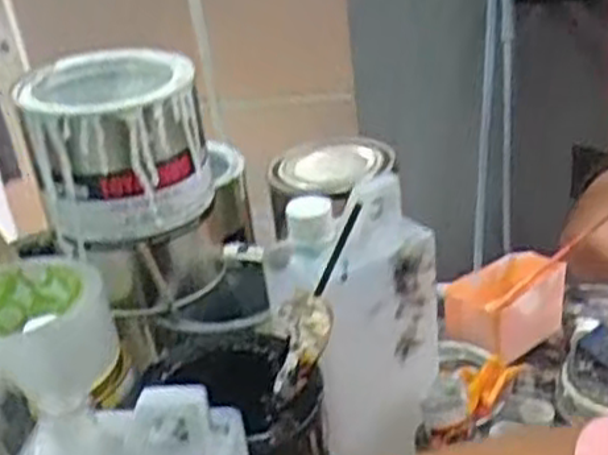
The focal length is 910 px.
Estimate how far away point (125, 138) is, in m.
0.529
